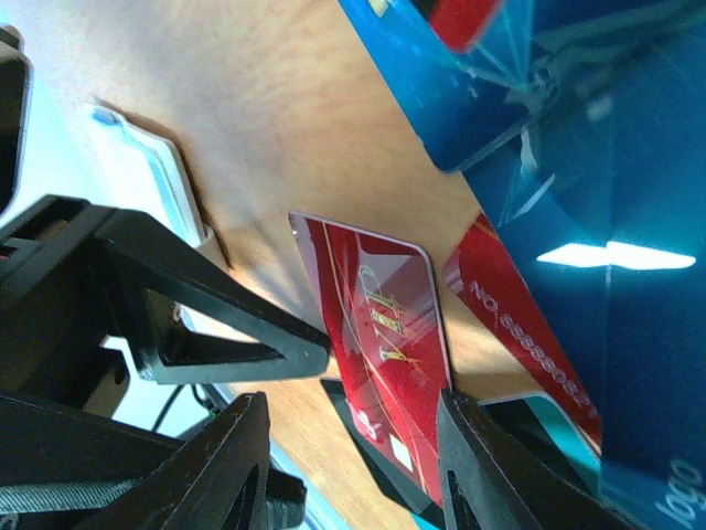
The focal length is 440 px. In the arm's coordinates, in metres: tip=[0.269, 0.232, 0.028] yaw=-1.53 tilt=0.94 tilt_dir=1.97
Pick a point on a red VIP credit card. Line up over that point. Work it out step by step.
Red VIP credit card: pixel (388, 331)
Spot straight below the gripper: (412, 372)
Offset right in the image ≈ -0.009 m
Offset up in the image ≈ 0.007 m
Image right, in the arm's axes = (cos(yaw), sin(yaw)) = (cos(-1.53), sin(-1.53)) = (0.041, -0.999)
Image up, in the arm's axes = (-sin(yaw), cos(yaw)) = (0.999, 0.041)
Move = offset right × image right + offset up × image up = -0.009 × (0.041, -0.999) + 0.007 × (0.999, 0.041) = (0.007, 0.009) m
Goal = tip + move = (0.269, 0.232) + (0.007, 0.009) = (0.276, 0.241) m
Distance to move = √(0.007² + 0.009²) = 0.011 m
Lined up before the move (within 0.02 m)? 0.011 < 0.02, so yes
